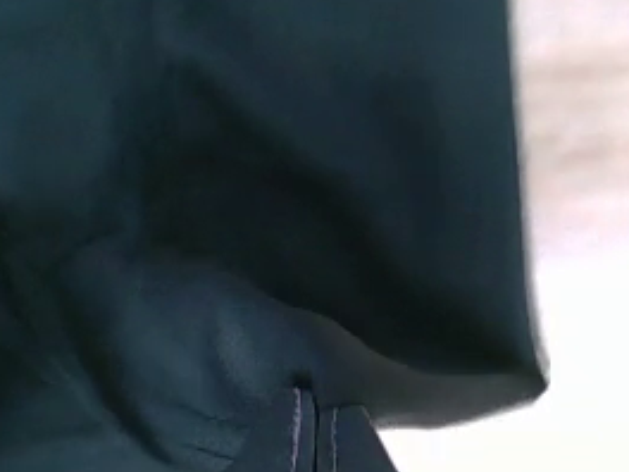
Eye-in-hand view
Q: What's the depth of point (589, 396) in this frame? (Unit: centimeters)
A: ~25.2 cm
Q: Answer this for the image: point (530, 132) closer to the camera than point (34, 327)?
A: yes
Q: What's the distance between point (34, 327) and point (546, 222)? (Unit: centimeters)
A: ~16.0 cm
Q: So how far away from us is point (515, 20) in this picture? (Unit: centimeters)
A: ~23.6 cm
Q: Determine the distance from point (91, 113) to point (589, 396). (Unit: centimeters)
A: ~16.4 cm
